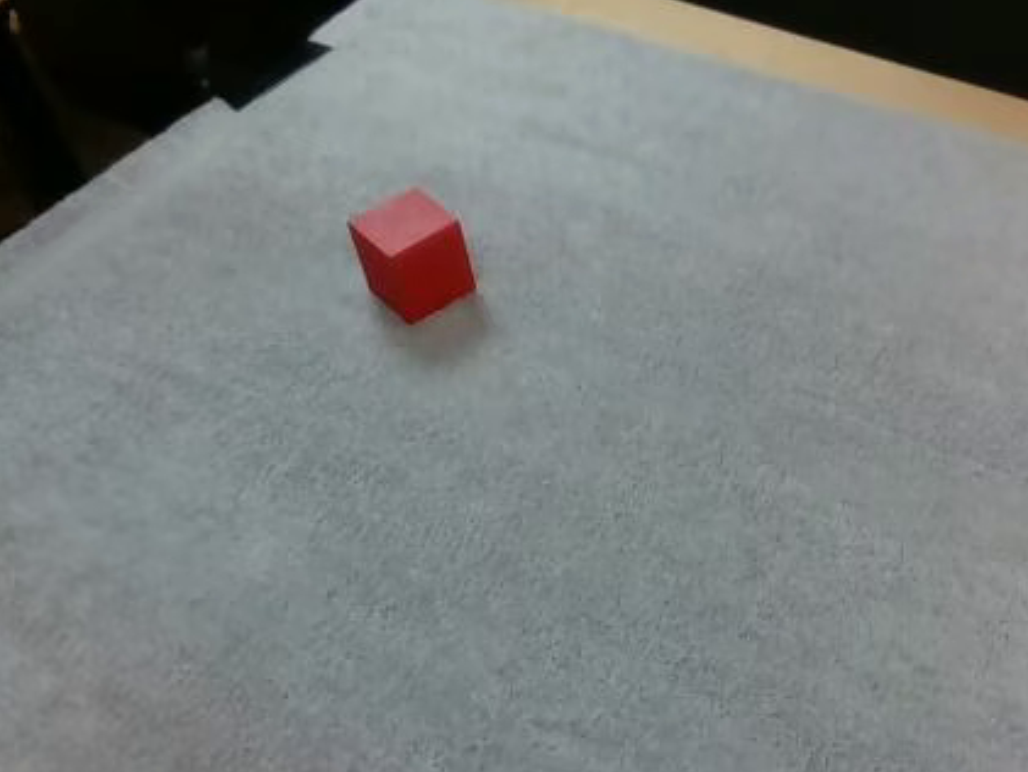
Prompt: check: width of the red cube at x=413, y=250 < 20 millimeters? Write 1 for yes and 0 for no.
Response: 0

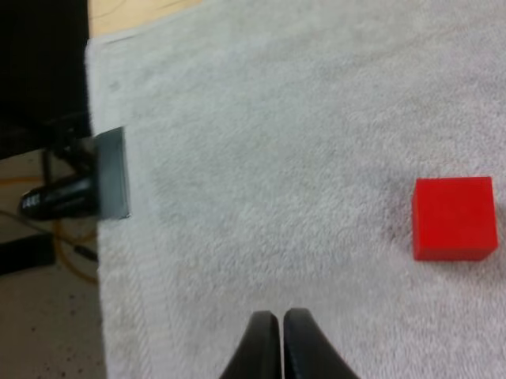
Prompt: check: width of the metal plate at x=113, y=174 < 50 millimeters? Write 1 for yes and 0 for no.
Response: 1

